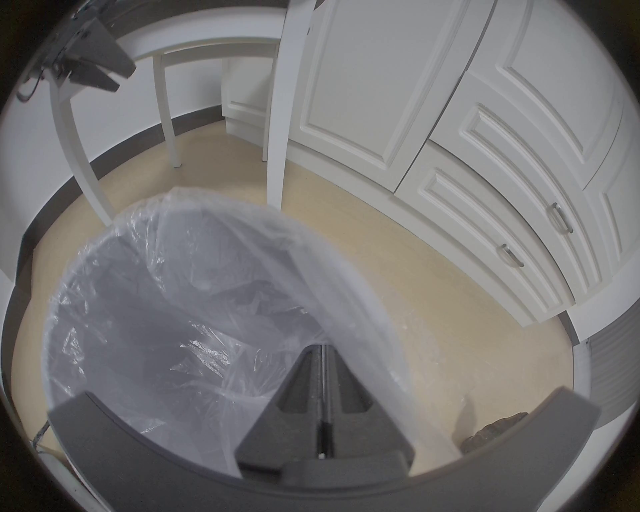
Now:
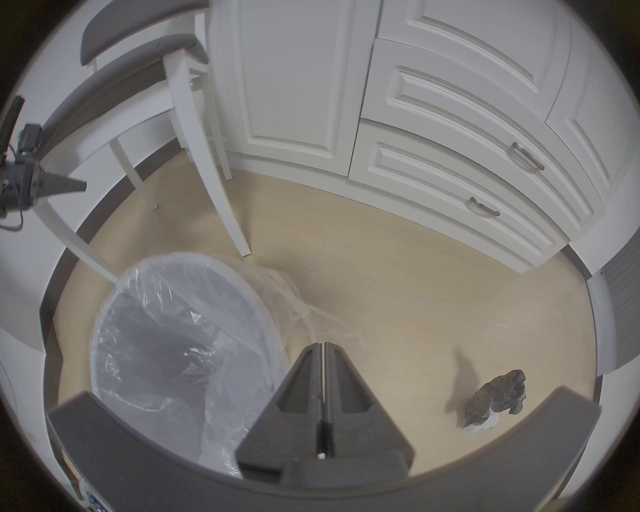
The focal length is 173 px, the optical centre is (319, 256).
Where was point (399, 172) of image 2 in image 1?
[446, 202]
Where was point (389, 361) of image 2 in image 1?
[406, 391]
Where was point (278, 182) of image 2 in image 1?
[317, 178]
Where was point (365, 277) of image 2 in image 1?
[394, 299]
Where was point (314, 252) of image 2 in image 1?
[347, 260]
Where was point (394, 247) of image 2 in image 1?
[423, 274]
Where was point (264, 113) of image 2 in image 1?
[329, 104]
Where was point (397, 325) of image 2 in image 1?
[418, 355]
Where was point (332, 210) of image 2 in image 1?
[369, 222]
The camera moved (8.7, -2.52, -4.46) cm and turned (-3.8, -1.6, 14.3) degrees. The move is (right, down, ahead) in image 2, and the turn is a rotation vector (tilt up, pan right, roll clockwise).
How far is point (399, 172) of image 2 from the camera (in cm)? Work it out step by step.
Same point in image 1: (446, 202)
Lens distortion: too large to triangulate
Estimated depth ~ 40.9 cm
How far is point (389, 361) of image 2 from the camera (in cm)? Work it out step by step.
Same point in image 1: (406, 391)
Lens distortion: too large to triangulate
Estimated depth ~ 31.5 cm
